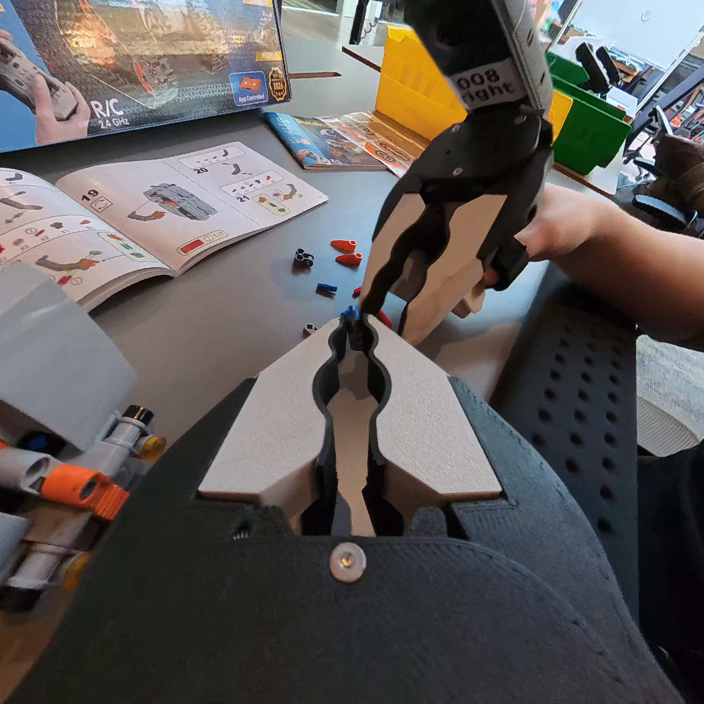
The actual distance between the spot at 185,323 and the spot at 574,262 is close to 31.7 centimeters.
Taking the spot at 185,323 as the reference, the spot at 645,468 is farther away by 5.8 centimeters.
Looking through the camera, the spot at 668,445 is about 39.2 centimeters away.
